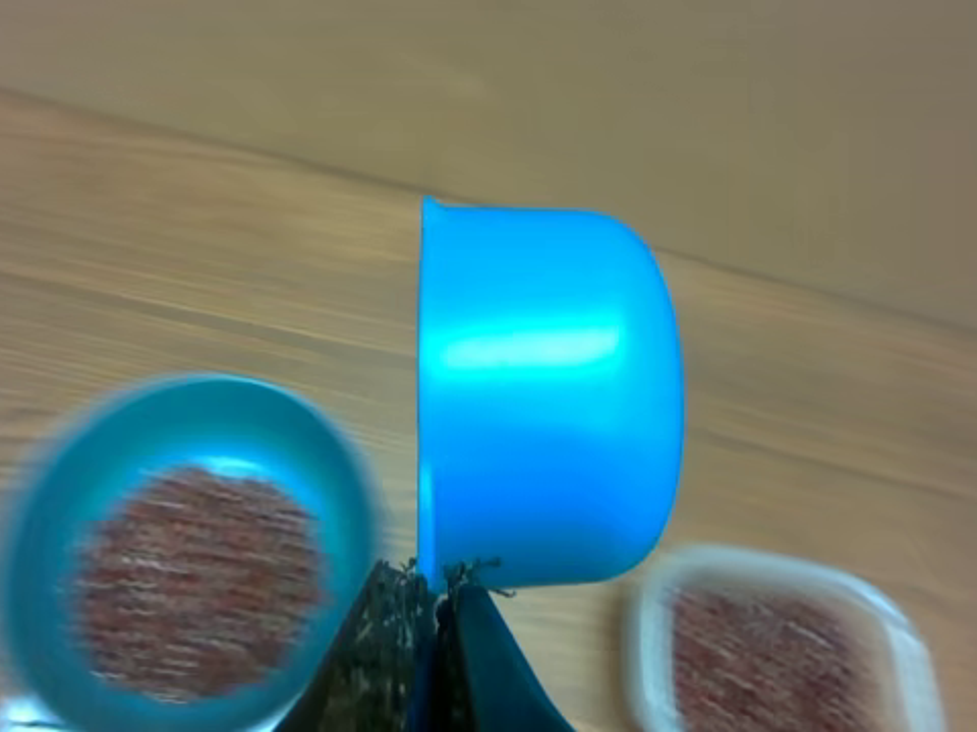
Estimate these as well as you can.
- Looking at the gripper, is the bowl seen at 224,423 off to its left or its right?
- left
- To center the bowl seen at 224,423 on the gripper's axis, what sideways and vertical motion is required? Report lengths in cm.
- left 12.1cm, then down 10.9cm
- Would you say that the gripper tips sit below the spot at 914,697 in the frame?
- no
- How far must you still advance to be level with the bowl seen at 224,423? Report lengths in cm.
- ~24.2cm
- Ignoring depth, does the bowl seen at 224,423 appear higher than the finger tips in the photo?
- yes
